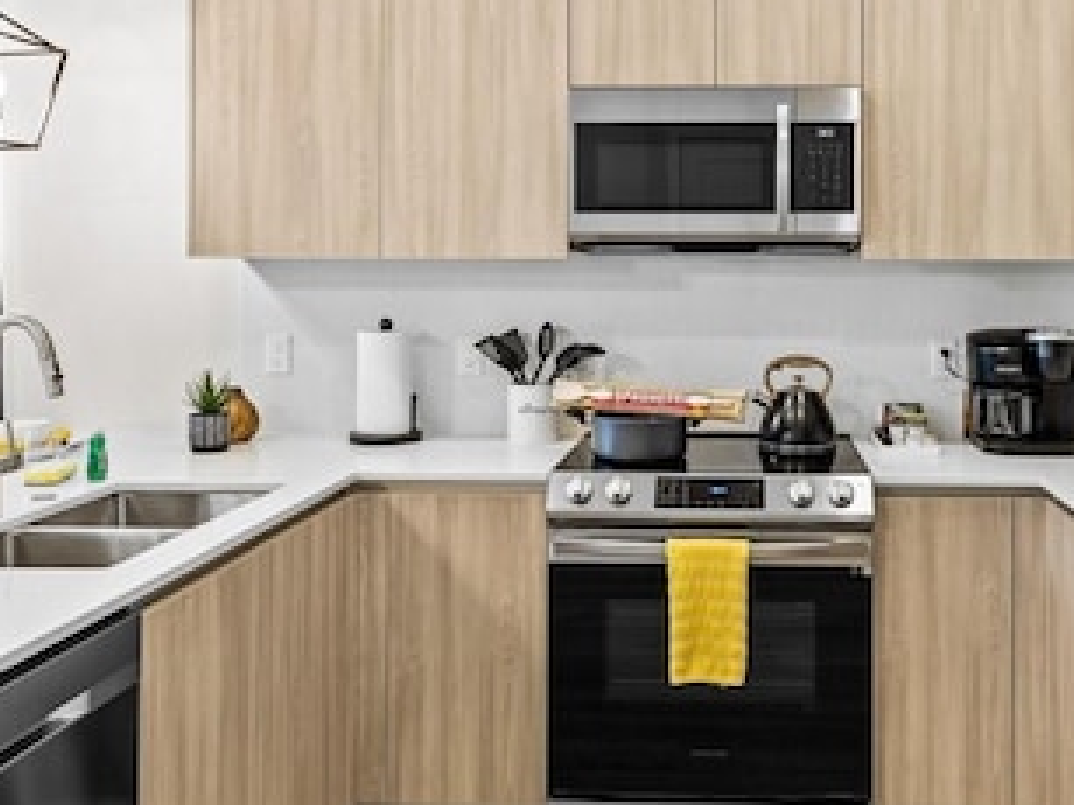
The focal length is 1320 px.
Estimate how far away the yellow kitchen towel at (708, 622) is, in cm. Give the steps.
Opposite edges: (708, 538), (708, 687)
Actual span: about 32.5 cm
Span in pixels = 687 - 538 = 149 px
Distance from the camera = focal length * actual span / span in pixels = 1320 * 32.5 / 149 = 287.9 cm
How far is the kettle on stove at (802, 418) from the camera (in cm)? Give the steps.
Opposite edges: (797, 353), (797, 470)
Actual span: about 28.1 cm
Span in pixels = 470 - 353 = 117 px
Distance from the camera = focal length * actual span / span in pixels = 1320 * 28.1 / 117 = 317.0 cm
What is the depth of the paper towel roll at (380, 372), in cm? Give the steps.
Opposite edges: (384, 317), (383, 443)
Actual span: about 33.2 cm
Span in pixels = sqrt((384 - 383)^2 + (443 - 317)^2) = 126 px
Distance from the camera = focal length * actual span / span in pixels = 1320 * 33.2 / 126 = 347.8 cm
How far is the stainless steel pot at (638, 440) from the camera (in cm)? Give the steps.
Opposite edges: (588, 437), (687, 439)
Actual span: about 23.4 cm
Span in pixels = sqrt((687 - 588)^2 + (439 - 437)^2) = 99 px
Distance from the camera = focal length * actual span / span in pixels = 1320 * 23.4 / 99 = 312.0 cm
